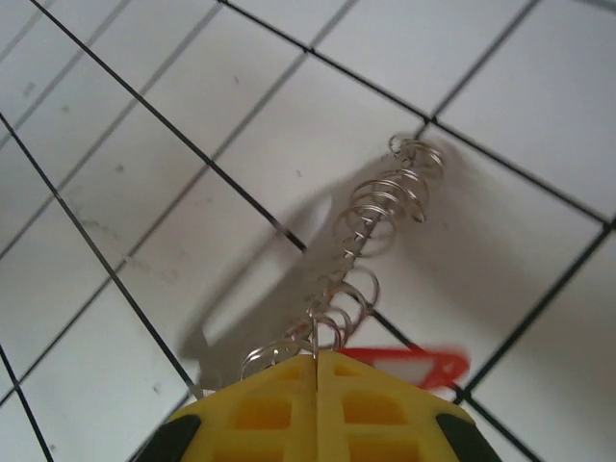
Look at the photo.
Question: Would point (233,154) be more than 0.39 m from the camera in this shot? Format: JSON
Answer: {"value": false}

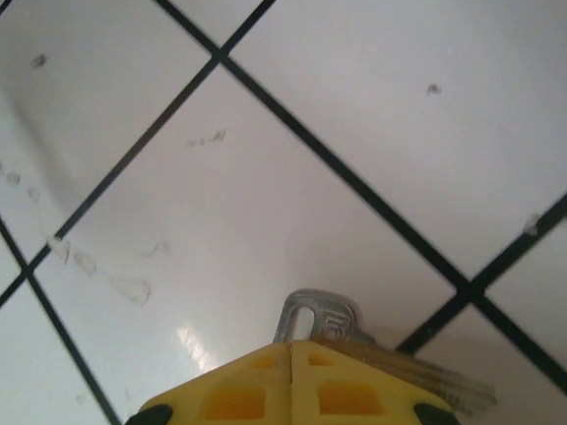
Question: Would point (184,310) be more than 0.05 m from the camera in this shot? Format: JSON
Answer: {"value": true}

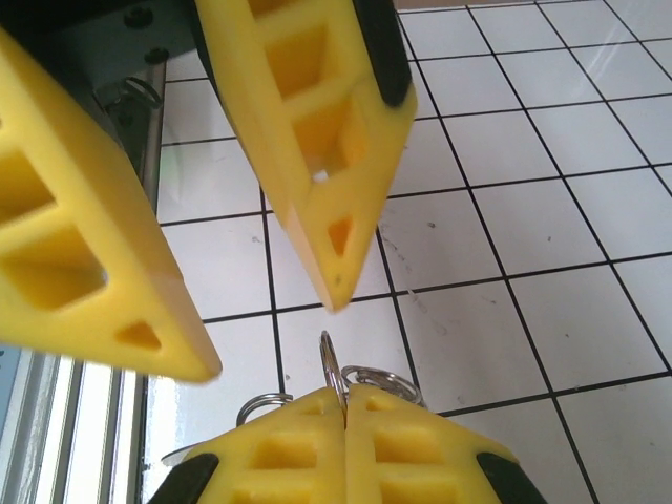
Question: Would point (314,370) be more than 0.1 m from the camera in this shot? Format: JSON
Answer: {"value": true}

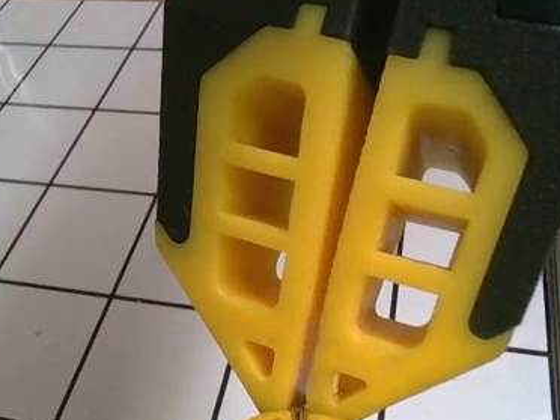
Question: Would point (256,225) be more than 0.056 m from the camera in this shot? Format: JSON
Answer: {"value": true}

